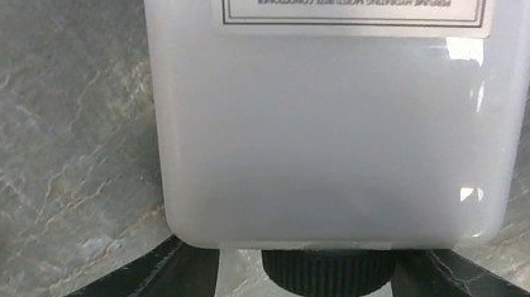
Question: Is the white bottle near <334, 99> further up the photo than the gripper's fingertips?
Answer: yes

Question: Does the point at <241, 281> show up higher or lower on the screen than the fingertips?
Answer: lower

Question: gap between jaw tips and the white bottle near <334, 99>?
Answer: 2.5 in

